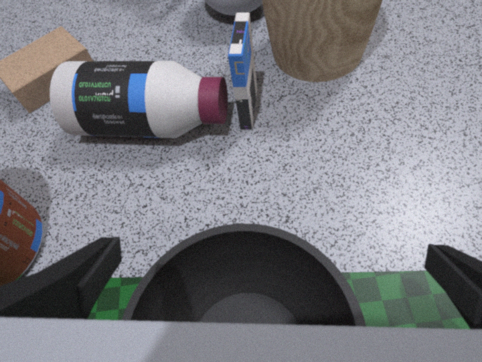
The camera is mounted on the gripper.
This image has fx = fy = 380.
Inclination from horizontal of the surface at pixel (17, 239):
90°
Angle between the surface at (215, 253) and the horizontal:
70°
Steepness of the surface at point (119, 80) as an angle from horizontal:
16°
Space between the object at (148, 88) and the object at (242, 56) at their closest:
0.01 m
